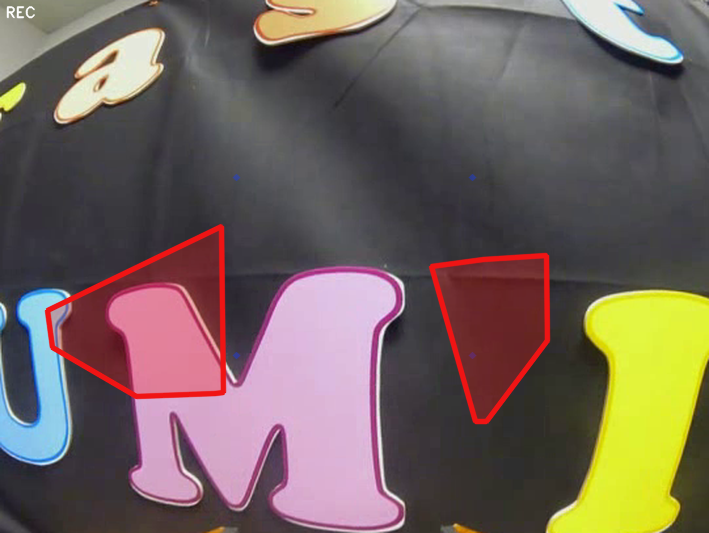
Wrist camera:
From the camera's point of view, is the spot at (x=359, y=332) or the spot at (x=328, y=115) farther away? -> the spot at (x=328, y=115)
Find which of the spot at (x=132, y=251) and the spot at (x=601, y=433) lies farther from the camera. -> the spot at (x=132, y=251)
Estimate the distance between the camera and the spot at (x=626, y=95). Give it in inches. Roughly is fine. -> 14 inches
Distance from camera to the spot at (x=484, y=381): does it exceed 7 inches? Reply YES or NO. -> YES
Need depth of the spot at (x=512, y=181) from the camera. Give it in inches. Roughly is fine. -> 15 inches
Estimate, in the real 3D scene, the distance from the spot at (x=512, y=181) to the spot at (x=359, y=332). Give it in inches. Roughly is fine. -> 8 inches
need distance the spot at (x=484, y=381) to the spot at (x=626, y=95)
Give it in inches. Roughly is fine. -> 16 inches
